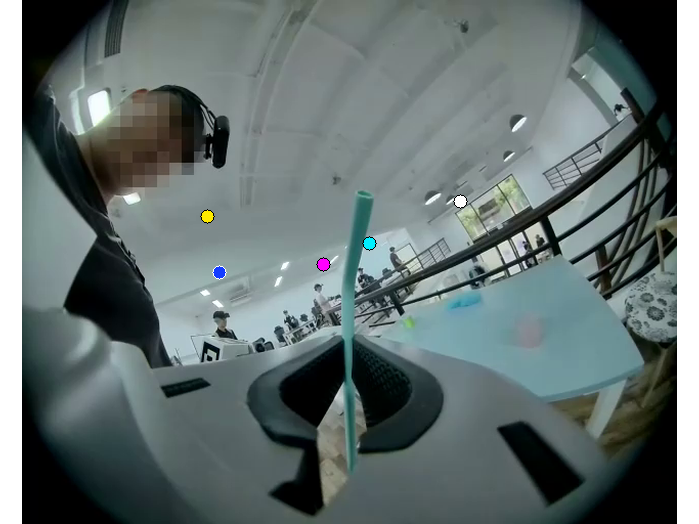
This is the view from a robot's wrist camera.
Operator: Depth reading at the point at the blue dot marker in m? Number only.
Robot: 2.25
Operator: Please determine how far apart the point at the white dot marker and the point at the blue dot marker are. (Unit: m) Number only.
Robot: 9.15
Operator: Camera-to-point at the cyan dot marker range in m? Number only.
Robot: 6.64
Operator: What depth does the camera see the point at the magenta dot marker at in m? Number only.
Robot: 7.62
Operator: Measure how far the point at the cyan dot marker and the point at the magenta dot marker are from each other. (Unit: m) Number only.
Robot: 2.56
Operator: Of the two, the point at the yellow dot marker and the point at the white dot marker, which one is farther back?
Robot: point at the white dot marker
